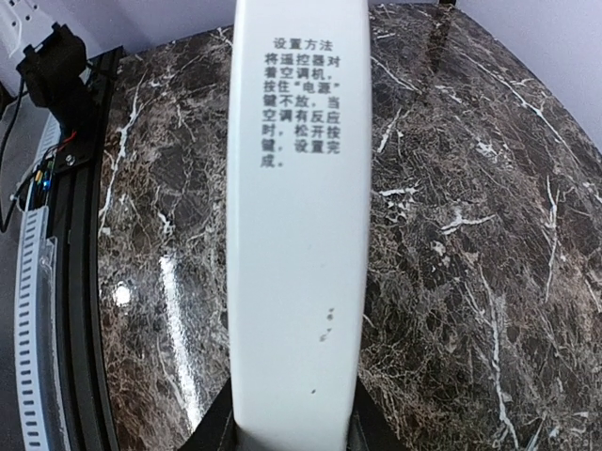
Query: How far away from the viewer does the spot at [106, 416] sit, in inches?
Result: 8.7 in.
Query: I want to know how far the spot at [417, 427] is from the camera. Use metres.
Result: 0.211 m.
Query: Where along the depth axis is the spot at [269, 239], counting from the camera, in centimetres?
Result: 6.1 cm.
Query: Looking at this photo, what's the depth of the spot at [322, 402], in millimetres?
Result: 66 mm.
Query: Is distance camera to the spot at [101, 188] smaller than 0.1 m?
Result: Nope.
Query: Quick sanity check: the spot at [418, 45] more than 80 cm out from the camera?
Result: Nope.
